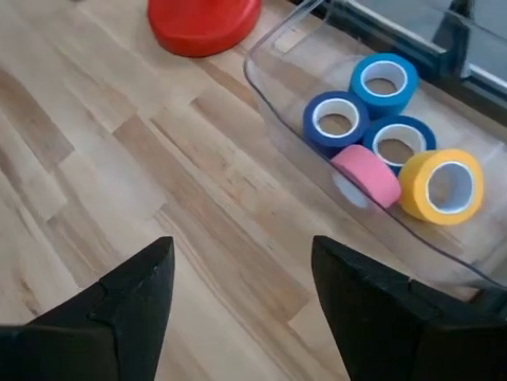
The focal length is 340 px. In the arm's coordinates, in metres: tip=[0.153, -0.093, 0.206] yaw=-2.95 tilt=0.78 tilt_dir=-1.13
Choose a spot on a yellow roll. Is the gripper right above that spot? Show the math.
Yellow roll: pixel (454, 162)
Going straight down, the gripper lands at: (286, 301)
Offset right in the image ≈ 0.142 m
Offset up in the image ≈ 0.098 m
Image right, in the arm's axes = (cos(yaw), sin(yaw)) = (cos(-2.95), sin(-2.95)) = (-0.982, -0.190)
Image up, in the arm's axes = (-sin(yaw), cos(yaw)) = (0.190, -0.982)
Move = offset right × image right + offset up × image up = 0.142 × (-0.982, -0.190) + 0.098 × (0.190, -0.982) = (-0.121, -0.123) m
New position = tip + move = (0.153, -0.093) + (-0.121, -0.123) = (0.032, -0.216) m
Length of the move = √((-0.121)² + (-0.123)²) = 0.173 m
Lined up (within 0.02 m)? 0.173 ≥ 0.02, so no
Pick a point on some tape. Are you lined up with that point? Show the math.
Tape: pixel (386, 67)
Going straight down, the gripper lands at: (286, 301)
Offset right in the image ≈ 0.117 m
Offset up in the image ≈ 0.219 m
Image right, in the arm's axes = (cos(yaw), sin(yaw)) = (cos(-2.95), sin(-2.95)) = (-0.982, -0.190)
Image up, in the arm's axes = (-sin(yaw), cos(yaw)) = (0.190, -0.982)
Move = offset right × image right + offset up × image up = 0.117 × (-0.982, -0.190) + 0.219 × (0.190, -0.982) = (-0.073, -0.237) m
New position = tip + move = (0.153, -0.093) + (-0.073, -0.237) = (0.080, -0.330) m
Length of the move = √((-0.073)² + (-0.237)²) = 0.248 m
Lined up (within 0.02 m)? 0.248 ≥ 0.02, so no
